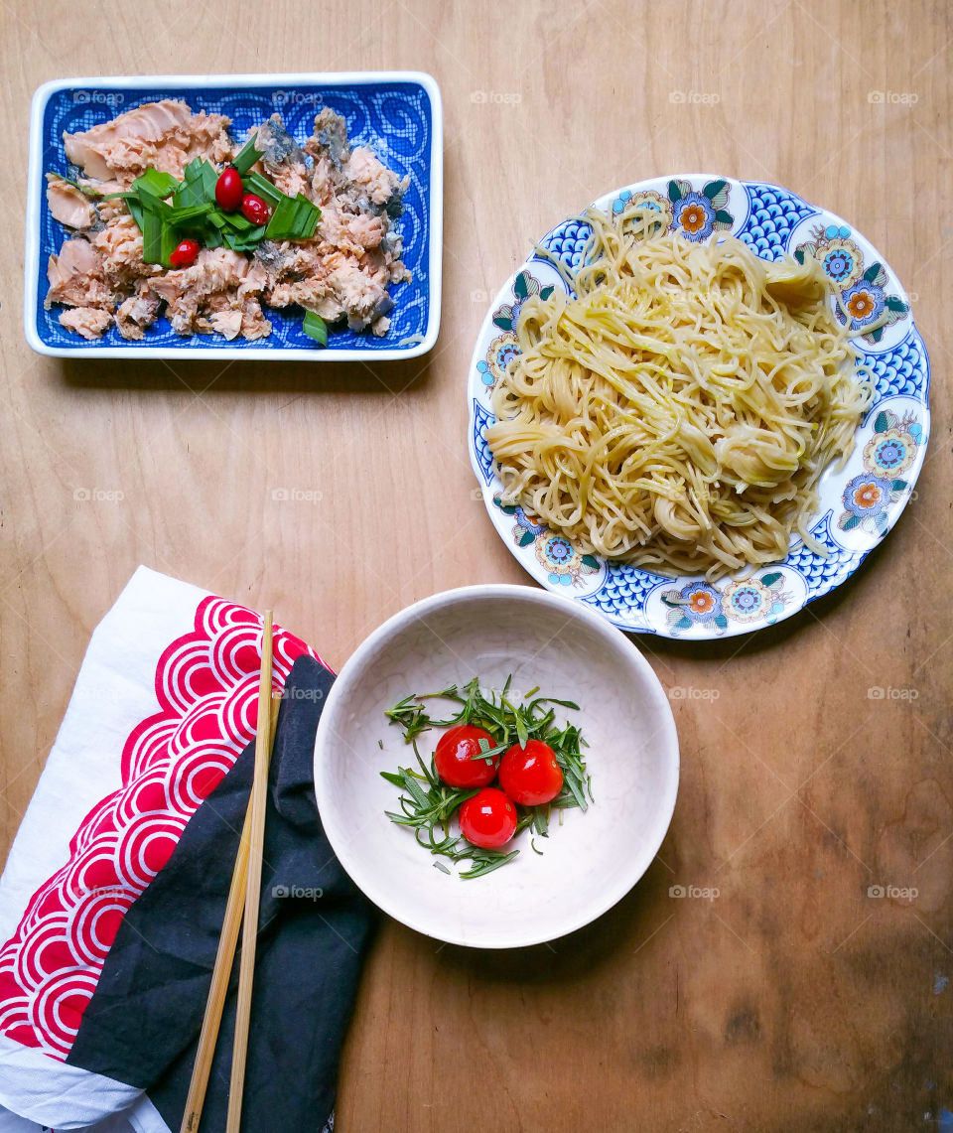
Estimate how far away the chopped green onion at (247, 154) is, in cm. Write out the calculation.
Opposite edges: (256, 134), (232, 165)
Physical span ~ 1.9 cm
Span in the image = sqrt((256 - 232)**2 + (165 - 134)**2) = 39 px
Focal length ~ 1020 px
Distance = focal length * physical span / span in the image = 1020 * 1.9 / 39 = 49.7 cm
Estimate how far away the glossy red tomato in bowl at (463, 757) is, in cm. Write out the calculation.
Opposite edges: (433, 758), (499, 758)
Physical span ~ 2.8 cm
Span in the image = 499 - 433 = 66 px
Distance = focal length * physical span / span in the image = 1020 * 2.8 / 66 = 43.3 cm
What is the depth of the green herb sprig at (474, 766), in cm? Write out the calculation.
Opposite edges: (382, 777), (589, 777)
Physical span ~ 9.1 cm
Span in the image = 589 - 382 = 207 px
Distance = focal length * physical span / span in the image = 1020 * 9.1 / 207 = 44.8 cm
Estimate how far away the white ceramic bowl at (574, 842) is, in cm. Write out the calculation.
Opposite edges: (313, 766), (678, 766)
Physical span ~ 15.7 cm
Span in the image = 678 - 313 = 365 px
Distance = focal length * physical span / span in the image = 1020 * 15.7 / 365 = 43.9 cm
